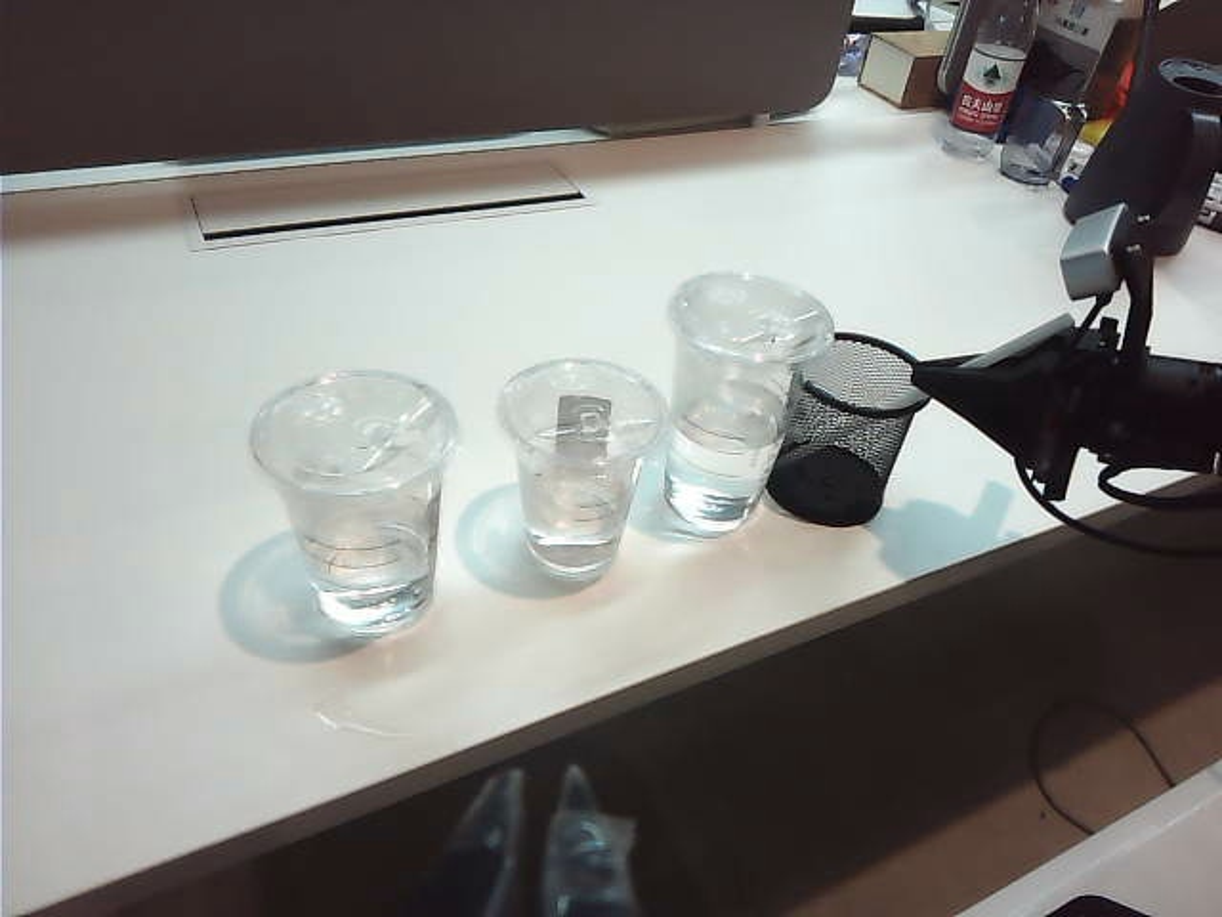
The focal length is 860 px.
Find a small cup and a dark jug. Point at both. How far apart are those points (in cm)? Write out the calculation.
Small cup: at (354, 447), depth ≈ 41.6 cm
Dark jug: at (1156, 161), depth ≈ 90.4 cm
Offset in the image plane ≈ 74.6 cm
Depth offset = 90.4 - 41.6 = 48.8 cm
Distance = sqrt(offset in the image plane^2 + depth offset^2) = sqrt(74.6^2 + 48.8^2) = 89.1 cm
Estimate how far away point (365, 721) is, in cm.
44.3
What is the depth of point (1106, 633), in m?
1.519
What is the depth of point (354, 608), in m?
0.465
